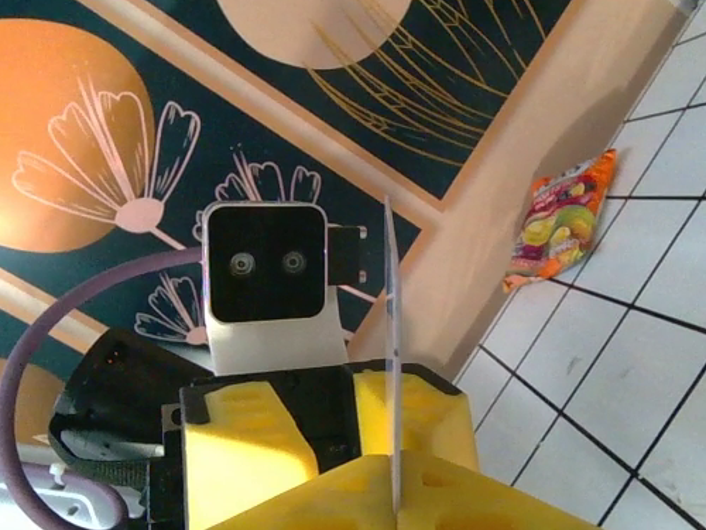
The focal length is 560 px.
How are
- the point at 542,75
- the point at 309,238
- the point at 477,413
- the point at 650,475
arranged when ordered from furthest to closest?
the point at 542,75
the point at 477,413
the point at 650,475
the point at 309,238

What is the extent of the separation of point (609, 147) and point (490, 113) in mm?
150

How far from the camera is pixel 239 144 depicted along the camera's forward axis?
2.189ft

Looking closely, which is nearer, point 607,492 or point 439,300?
point 607,492

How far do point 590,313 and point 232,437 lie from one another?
41.1cm

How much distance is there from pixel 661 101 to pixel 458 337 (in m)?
0.355

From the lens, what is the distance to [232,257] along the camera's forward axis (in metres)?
0.197

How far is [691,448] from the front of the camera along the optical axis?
303mm

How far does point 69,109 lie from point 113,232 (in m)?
0.145

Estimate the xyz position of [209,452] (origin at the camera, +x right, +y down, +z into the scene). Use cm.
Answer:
(-3.2, 4.2, 12.5)

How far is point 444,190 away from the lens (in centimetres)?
69.4

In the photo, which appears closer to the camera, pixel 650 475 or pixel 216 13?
pixel 650 475

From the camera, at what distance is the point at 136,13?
641mm

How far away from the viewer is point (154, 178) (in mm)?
663

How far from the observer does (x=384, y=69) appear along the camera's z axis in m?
0.672

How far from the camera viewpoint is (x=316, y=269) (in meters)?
0.205

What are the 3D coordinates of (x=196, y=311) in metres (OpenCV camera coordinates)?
(-0.187, 0.056, 0.680)
